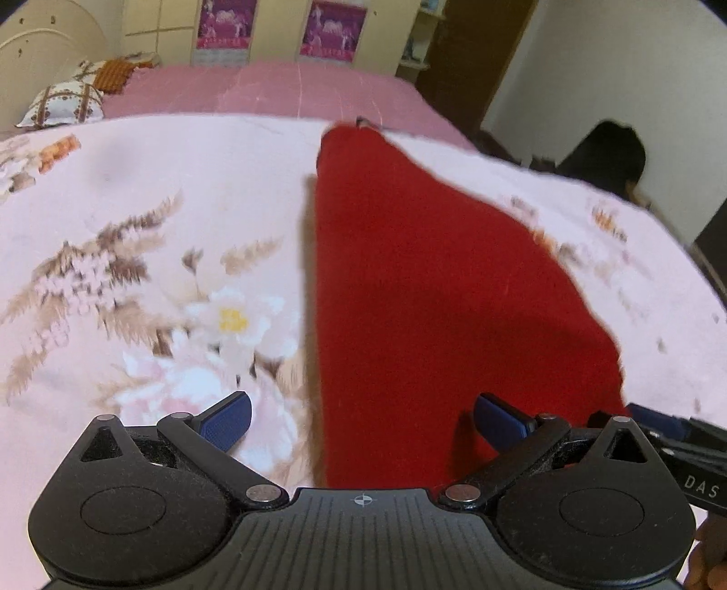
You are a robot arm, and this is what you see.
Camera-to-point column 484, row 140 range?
292.6 cm
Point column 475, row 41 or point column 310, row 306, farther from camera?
Point column 475, row 41
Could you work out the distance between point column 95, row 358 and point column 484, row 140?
356.5 cm
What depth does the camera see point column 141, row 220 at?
22.0 cm
